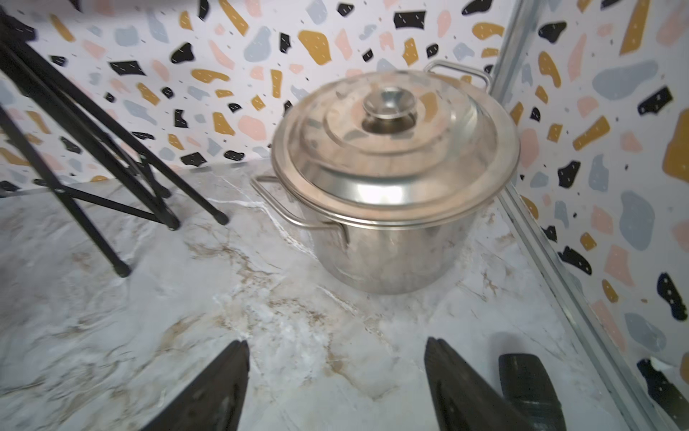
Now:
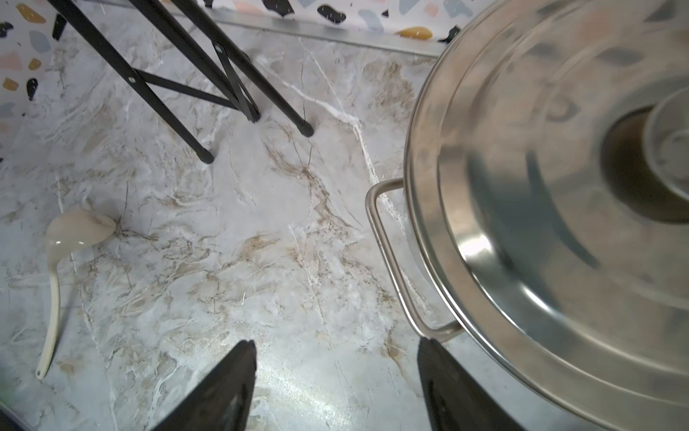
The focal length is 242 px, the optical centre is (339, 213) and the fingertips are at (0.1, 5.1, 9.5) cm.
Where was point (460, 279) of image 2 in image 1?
[316, 194]
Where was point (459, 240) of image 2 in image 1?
[307, 176]
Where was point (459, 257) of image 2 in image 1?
[311, 185]
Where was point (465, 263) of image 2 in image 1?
[316, 186]
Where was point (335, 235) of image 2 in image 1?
[260, 286]
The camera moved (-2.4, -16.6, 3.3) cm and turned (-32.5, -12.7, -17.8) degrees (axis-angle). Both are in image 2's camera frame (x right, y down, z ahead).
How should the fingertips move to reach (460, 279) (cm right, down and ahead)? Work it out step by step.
In image 1: (316, 194)
Lens distortion: small
With the camera's turn undone = (316, 194) rotated by (32.5, 12.7, 17.8) degrees = (406, 33)
Shift in y = 33 - 279 = -246 px
Pixels from centre = 33 - 213 = -180 px
Depth = (focal length × move down - pixels from centre × move ahead) / shift = (242 × (-16.6) - (-180) × 3.3) / (-246) = (-4017.2 - (-594)) / (-246) = -3423.2 / (-246) = 13.9 cm
Right of the camera ≈ 7.0 cm
Down from the camera ≈ 3.5 cm
From the fingertips = (right, down, depth) - fingertips = (7.0, 3.5, 13.9) - (0.1, 5.1, 9.5) = (6.9, -1.6, 4.4) cm
If I closed now, would that point be between the fingertips? no
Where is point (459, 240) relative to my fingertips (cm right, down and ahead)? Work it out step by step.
In image 1: (307, 176)
Lens distortion: small
With the camera's turn undone = (307, 176) rotated by (32.5, 12.7, 17.8) degrees = (404, 1)
Shift in y = 1 - 240 = -239 px
Pixels from centre = 1 - 213 = -212 px
Depth = (focal length × move down - pixels from centre × move ahead) / shift = (242 × (-16.6) - (-212) × 3.3) / (-239) = (-4017.2 - (-699.6)) / (-239) = -3317.6 / (-239) = 13.9 cm
Right of the camera = (x - centre x) × depth / focal length = (459 - 339) × 13.9 / 242 = 6.9 cm
Down from the camera = (y - centre y) × depth / focal length = (240 - 213) × 13.9 / 242 = 1.6 cm
From the fingertips = (right, down, depth) - fingertips = (6.9, 1.6, 13.9) - (0.1, 5.1, 9.5) = (6.8, -3.5, 4.4) cm
If I closed now, would that point be between the fingertips? no
